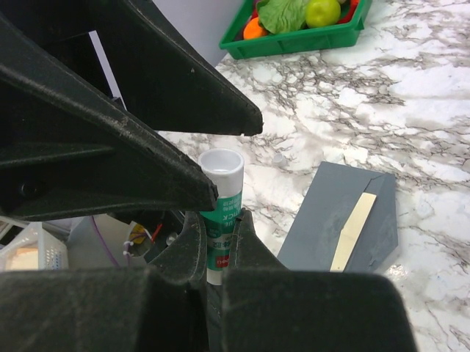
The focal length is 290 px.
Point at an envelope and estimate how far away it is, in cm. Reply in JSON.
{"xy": [338, 186], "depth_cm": 48.0}
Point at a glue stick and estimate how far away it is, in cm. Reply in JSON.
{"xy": [221, 164], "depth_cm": 11.5}
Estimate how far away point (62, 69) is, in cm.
8.5
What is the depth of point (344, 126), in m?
0.53
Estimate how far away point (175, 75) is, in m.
0.13
